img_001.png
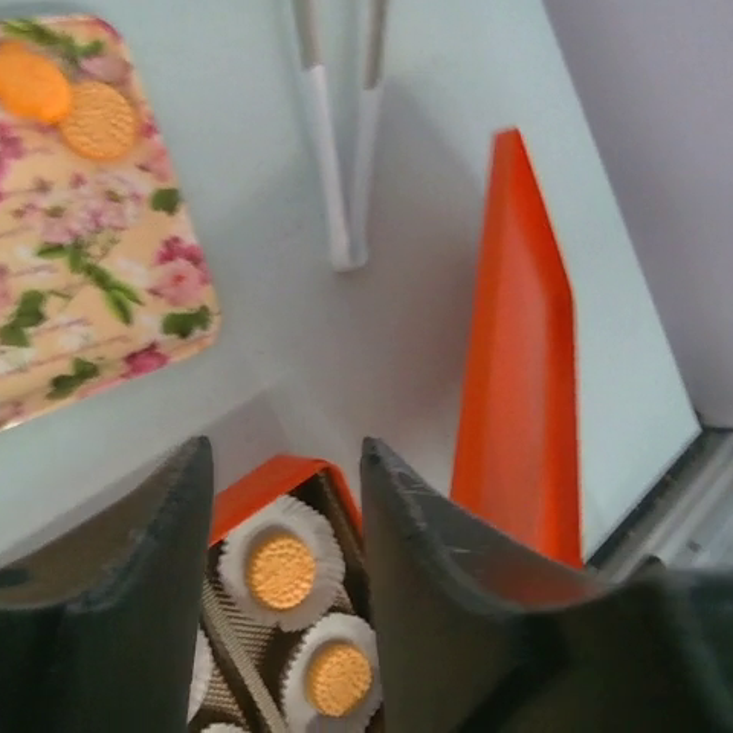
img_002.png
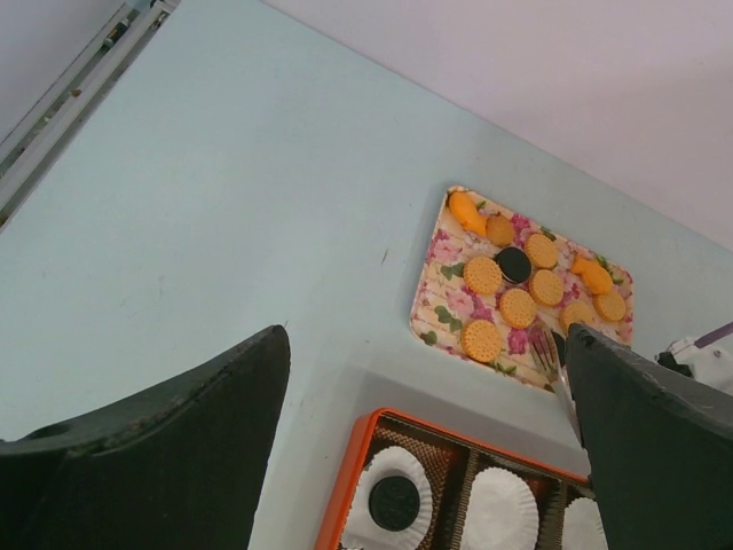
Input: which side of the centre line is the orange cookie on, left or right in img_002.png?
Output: right
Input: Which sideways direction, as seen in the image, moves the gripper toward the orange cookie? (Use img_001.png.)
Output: left
